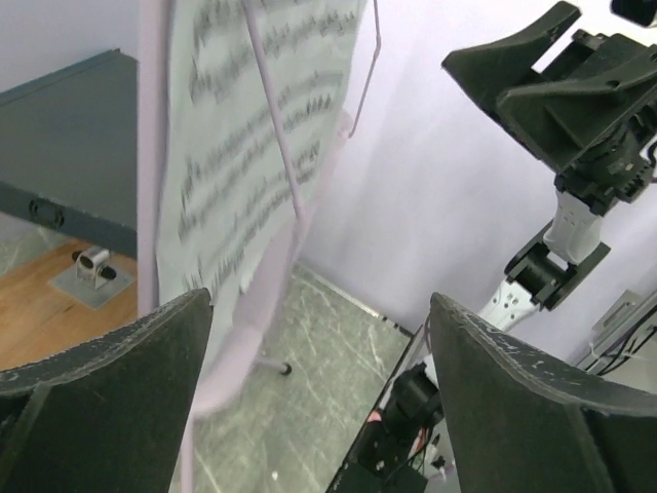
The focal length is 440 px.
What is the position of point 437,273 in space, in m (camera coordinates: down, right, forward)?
(0.058, 0.231, 0.931)

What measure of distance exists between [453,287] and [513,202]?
0.718 ft

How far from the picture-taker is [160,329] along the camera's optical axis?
0.109 meters

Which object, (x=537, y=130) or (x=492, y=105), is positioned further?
(x=492, y=105)

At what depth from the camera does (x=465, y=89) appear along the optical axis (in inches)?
13.62

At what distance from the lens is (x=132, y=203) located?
1.651ft

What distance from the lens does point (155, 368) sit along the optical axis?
4.15 inches

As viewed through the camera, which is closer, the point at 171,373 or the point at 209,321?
the point at 171,373

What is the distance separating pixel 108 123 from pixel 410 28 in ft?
1.706

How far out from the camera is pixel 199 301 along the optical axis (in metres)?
0.139

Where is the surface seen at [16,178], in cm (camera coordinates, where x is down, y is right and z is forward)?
(-7.2, -32.9, 47.0)

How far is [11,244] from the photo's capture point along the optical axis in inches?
31.08

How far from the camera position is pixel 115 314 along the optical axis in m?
0.740

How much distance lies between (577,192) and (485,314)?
0.266 meters

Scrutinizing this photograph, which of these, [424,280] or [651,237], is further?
[424,280]

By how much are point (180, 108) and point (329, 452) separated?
2.181 ft

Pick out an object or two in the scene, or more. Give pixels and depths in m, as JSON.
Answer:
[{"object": "sheet", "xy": [242, 154], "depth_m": 0.193}, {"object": "small metal bracket", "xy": [91, 272], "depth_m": 0.741}]

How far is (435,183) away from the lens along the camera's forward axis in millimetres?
858
